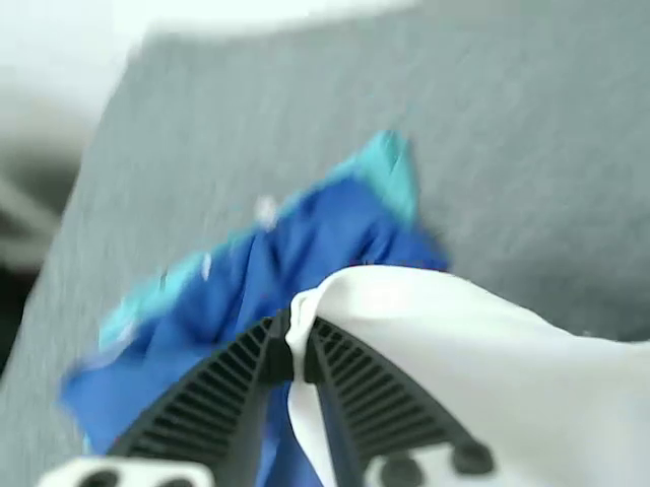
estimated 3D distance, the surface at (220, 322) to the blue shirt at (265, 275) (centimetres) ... 3.7
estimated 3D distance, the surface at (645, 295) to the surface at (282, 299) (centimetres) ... 21.8
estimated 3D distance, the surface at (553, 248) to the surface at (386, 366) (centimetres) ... 24.9
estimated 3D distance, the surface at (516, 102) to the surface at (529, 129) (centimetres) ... 2.7
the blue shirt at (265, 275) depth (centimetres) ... 26.2
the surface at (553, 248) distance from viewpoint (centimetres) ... 30.6
